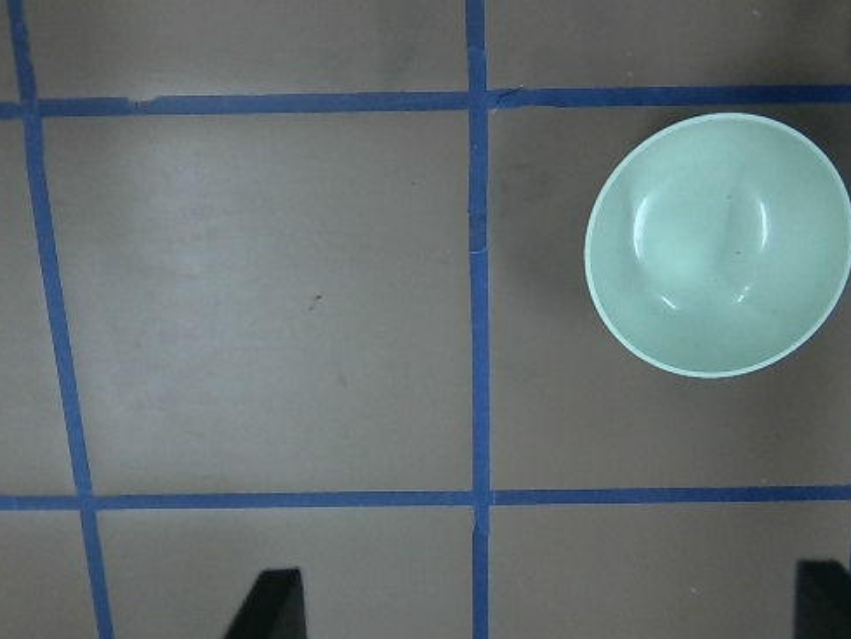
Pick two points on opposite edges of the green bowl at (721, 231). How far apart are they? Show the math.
Physical size ≈ 13.5 cm
Edges: (622, 342), (817, 147)
Apparent size = √((817 − 622)² + (342 − 147)²) = 276 px
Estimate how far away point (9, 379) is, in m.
0.48
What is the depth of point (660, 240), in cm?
45.6
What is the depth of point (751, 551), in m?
0.51
